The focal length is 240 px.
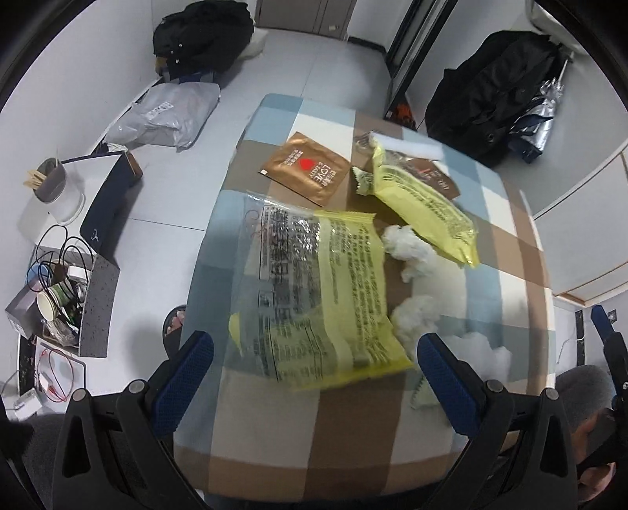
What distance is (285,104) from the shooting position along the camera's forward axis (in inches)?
8.80

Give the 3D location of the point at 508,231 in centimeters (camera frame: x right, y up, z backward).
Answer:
(25.5, 4.7, -23.7)

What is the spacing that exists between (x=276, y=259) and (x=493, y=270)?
223 mm

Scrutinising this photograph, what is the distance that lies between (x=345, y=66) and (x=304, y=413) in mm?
1731

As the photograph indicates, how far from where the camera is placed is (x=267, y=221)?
0.558ft

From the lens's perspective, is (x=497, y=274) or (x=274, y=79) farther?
(x=274, y=79)

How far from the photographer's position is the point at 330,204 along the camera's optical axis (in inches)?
7.36

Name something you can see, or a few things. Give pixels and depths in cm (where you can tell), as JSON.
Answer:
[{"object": "brown sachet", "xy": [306, 167], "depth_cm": 19.1}, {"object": "grey parcel", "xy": [165, 114], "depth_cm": 55.8}, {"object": "checked table", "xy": [353, 443], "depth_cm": 13.0}, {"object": "dark brown packet", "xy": [436, 176], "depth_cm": 22.2}, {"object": "dark box", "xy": [105, 204]}]

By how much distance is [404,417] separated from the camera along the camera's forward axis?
0.14 metres

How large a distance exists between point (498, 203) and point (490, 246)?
0.09 m

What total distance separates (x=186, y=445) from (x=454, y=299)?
233mm

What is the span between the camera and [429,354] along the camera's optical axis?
0.09m

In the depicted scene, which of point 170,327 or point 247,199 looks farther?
point 170,327

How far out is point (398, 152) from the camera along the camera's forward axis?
22.3cm

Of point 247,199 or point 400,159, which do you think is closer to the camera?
point 247,199

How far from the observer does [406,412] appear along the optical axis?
14.4 centimetres

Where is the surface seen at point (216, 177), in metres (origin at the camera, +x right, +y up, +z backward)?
(-0.294, 0.273, -0.659)

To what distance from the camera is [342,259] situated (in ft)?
0.52
